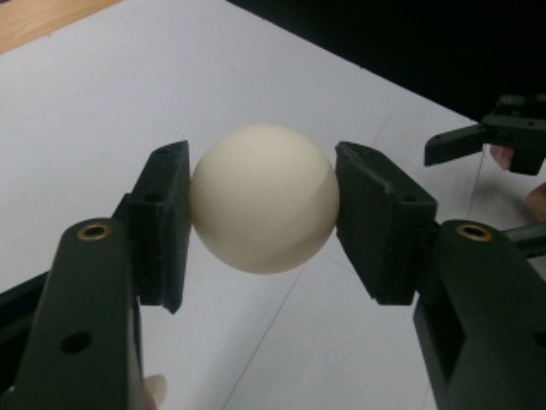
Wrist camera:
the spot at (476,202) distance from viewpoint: 32.7 cm
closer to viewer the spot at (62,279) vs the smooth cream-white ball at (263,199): The spot at (62,279)
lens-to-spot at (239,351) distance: 19.8 cm
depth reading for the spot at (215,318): 20.5 cm
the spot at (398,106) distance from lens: 39.0 cm
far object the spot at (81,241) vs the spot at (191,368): The spot at (191,368)
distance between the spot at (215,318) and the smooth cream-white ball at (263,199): 12.7 cm
